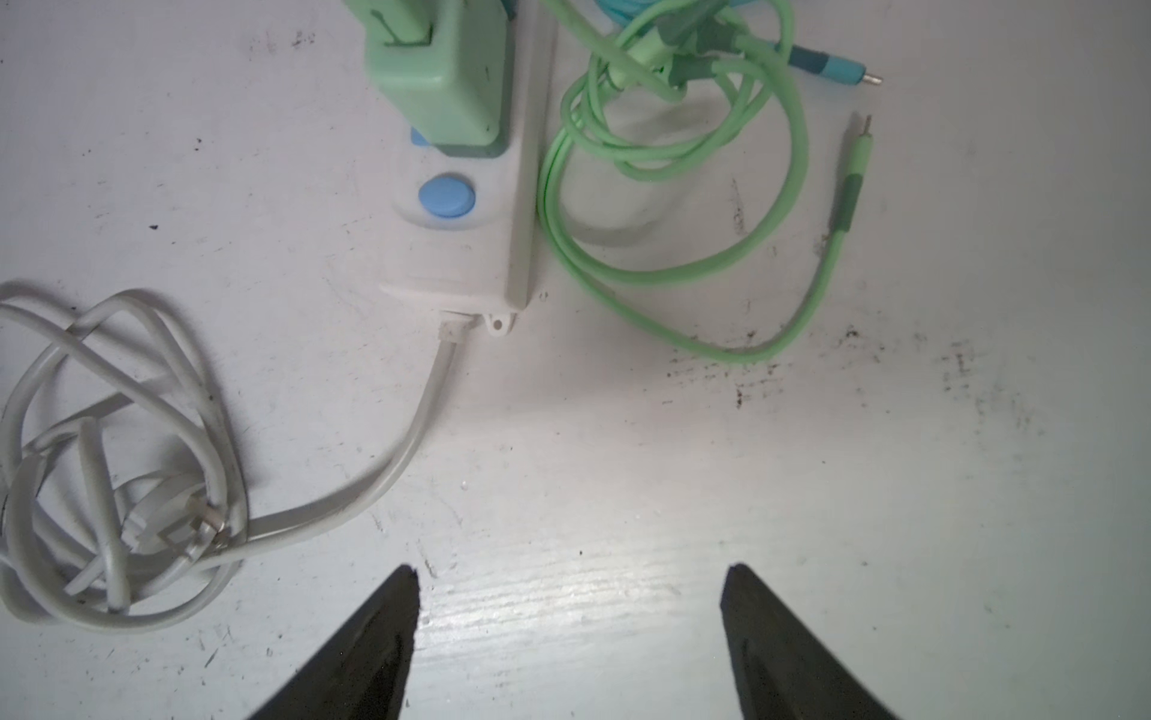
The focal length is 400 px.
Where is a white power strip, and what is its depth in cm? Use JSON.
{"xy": [457, 263], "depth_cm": 14.8}
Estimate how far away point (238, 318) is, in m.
0.190
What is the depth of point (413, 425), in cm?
17.1
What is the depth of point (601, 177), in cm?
16.8
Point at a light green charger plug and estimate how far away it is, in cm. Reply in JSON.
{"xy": [437, 46], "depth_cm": 9.9}
